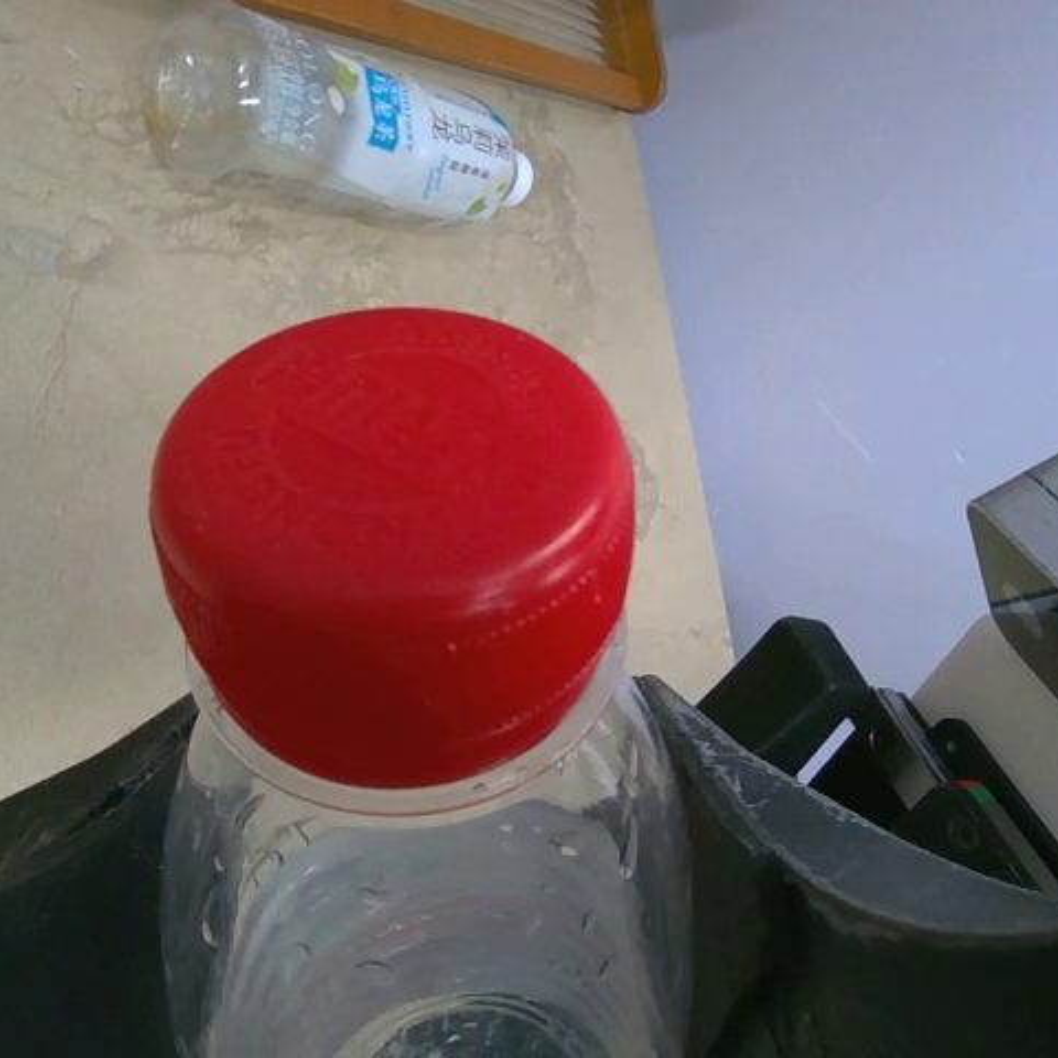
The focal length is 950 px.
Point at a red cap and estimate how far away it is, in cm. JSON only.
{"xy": [393, 501], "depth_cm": 7.8}
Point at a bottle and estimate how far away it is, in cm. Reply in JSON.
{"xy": [296, 111], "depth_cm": 35.8}
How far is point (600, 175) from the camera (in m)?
0.654
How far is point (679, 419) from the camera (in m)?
0.712
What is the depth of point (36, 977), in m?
0.070
